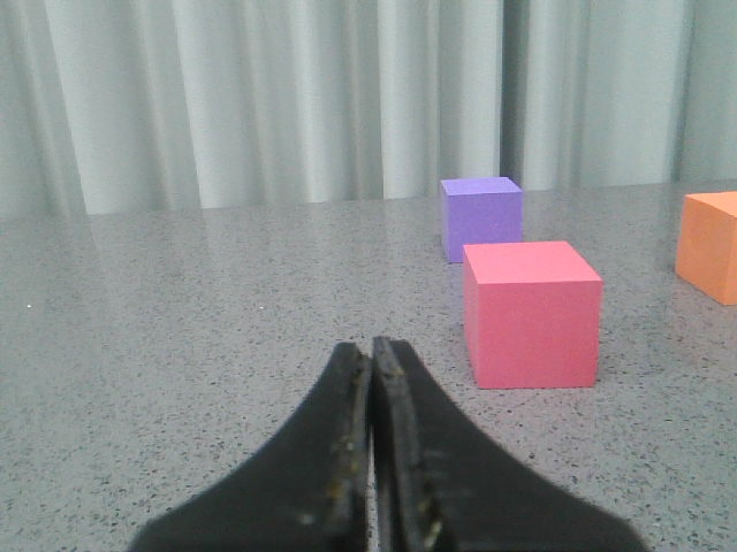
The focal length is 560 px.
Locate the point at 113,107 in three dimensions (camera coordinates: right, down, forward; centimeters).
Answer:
(-31.0, -17.3, 68.9)

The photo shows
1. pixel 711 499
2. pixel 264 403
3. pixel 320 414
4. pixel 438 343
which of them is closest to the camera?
pixel 320 414

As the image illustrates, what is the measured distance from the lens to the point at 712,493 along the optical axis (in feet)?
0.724

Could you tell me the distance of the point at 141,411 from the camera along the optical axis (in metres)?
0.295

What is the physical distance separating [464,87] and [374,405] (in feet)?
2.064

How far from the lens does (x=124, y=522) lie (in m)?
0.224

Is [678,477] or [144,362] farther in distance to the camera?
[144,362]

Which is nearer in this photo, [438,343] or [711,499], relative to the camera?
[711,499]

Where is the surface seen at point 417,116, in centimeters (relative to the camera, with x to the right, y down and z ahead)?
(5.9, -16.4, 69.3)

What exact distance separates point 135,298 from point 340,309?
167 mm

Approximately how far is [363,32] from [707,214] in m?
0.437

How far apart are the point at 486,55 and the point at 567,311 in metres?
0.465

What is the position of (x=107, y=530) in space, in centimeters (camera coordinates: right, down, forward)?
(-10.1, 10.8, 22.0)

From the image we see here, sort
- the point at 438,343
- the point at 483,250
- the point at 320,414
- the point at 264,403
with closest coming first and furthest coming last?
1. the point at 320,414
2. the point at 264,403
3. the point at 483,250
4. the point at 438,343

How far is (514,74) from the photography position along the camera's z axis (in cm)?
69.6

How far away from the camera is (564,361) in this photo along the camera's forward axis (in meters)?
0.289

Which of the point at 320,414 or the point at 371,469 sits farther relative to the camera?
the point at 371,469

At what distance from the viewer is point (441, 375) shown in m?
0.312

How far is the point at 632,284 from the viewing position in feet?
1.361

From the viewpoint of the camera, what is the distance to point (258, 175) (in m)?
0.732

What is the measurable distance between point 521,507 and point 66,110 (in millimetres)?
747

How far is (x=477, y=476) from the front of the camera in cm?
6.9

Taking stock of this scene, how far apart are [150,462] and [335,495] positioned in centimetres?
22.4
